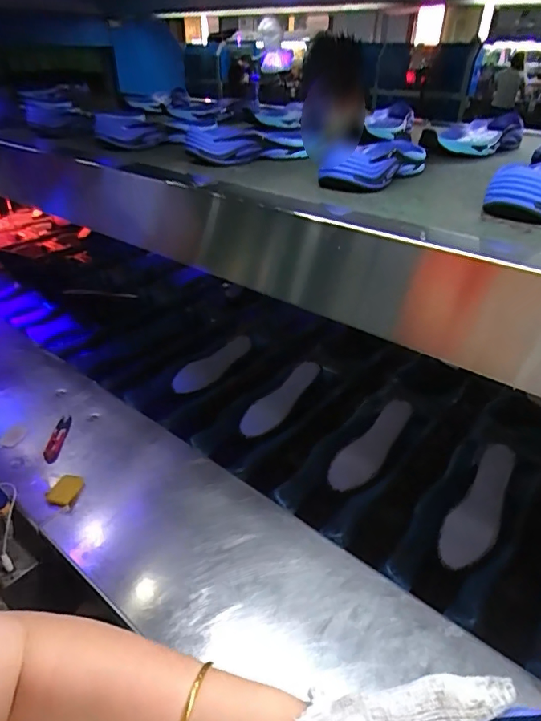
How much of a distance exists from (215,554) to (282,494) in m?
0.172

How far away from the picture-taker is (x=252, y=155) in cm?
64.1

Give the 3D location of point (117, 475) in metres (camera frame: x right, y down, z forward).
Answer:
(-0.236, 0.179, 0.712)

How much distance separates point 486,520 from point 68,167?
77.8 centimetres

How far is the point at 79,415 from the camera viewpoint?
0.828m

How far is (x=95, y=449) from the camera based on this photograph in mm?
749

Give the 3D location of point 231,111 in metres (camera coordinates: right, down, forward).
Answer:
(-0.087, -0.560, 1.033)

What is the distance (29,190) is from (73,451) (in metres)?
0.455

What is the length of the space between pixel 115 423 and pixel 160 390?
0.504 feet

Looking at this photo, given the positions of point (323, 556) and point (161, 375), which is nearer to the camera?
point (323, 556)

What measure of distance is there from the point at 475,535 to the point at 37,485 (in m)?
0.639

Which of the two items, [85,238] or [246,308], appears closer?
[246,308]

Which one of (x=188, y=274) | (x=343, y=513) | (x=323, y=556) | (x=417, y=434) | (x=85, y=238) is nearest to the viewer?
(x=323, y=556)

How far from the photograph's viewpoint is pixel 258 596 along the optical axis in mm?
553

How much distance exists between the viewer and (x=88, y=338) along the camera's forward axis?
1.146m

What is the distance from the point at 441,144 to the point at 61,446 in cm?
76.0

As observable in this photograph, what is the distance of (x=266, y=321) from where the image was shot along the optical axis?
3.946 feet

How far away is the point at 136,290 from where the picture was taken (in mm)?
1321

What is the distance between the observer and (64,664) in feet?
0.926

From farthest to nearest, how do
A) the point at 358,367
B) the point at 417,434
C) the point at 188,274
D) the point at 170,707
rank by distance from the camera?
the point at 188,274 → the point at 358,367 → the point at 417,434 → the point at 170,707

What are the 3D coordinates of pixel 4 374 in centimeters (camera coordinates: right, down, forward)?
(-54.0, 2.8, 93.5)

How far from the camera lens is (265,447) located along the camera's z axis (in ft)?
2.742

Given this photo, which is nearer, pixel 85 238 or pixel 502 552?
pixel 502 552
